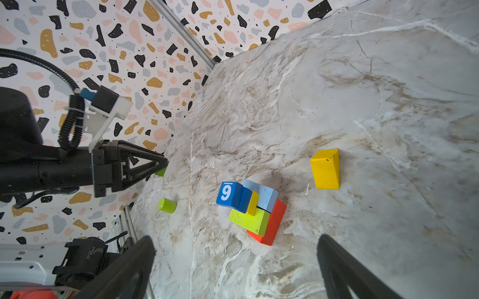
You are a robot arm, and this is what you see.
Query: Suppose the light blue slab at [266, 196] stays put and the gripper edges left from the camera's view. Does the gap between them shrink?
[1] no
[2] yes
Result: [1]
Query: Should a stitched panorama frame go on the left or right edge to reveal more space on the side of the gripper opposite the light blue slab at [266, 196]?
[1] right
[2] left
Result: [2]
